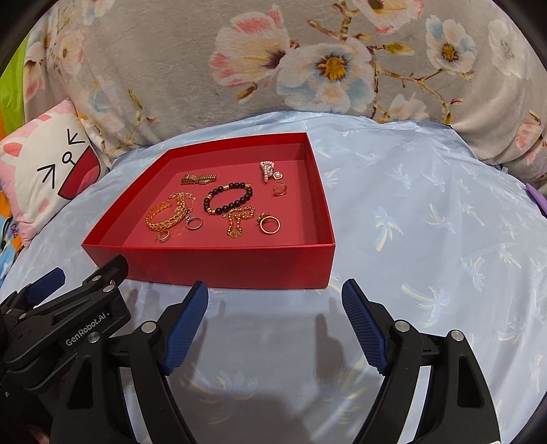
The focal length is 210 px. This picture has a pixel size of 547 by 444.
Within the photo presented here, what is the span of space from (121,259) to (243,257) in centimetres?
9.7

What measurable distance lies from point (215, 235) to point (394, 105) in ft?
1.635

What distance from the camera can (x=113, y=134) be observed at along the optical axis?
1.453 ft

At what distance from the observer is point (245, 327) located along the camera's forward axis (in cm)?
14.0

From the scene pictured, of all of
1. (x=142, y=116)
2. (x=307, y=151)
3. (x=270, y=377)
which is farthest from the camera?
(x=142, y=116)

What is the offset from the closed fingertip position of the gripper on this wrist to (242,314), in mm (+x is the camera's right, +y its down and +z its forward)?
(-25, 27, 20)

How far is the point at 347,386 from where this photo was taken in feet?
0.329

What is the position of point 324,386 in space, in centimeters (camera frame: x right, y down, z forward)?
(3.1, 9.8, 10.3)

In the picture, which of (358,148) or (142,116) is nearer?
(358,148)

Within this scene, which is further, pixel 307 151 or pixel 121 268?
pixel 307 151

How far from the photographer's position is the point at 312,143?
35.3 centimetres

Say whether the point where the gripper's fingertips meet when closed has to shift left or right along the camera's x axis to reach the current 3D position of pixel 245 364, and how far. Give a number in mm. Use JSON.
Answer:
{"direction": "left", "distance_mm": 21}

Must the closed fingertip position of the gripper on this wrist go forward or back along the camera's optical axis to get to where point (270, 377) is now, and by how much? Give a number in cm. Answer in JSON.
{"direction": "back", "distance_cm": 1.8}

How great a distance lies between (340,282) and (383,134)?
1.120 ft

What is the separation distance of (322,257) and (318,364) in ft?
0.237

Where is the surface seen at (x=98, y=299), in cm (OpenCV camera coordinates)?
(-8.5, 3.3, 7.1)

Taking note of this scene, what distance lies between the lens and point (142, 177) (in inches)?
10.21

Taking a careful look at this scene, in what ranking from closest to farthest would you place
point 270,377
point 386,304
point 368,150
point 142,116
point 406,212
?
1. point 270,377
2. point 386,304
3. point 406,212
4. point 368,150
5. point 142,116

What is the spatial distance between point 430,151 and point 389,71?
0.209m

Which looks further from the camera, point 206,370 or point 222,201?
point 222,201

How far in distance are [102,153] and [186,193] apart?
490 millimetres

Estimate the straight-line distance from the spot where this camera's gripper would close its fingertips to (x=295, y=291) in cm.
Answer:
3.6

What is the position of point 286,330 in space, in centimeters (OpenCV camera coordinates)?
(0.8, 7.0, 13.7)

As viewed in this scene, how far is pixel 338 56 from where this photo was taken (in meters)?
0.317

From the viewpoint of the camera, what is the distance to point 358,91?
0.381 m

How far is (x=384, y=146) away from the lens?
0.326 meters

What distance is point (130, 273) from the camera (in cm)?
16.7
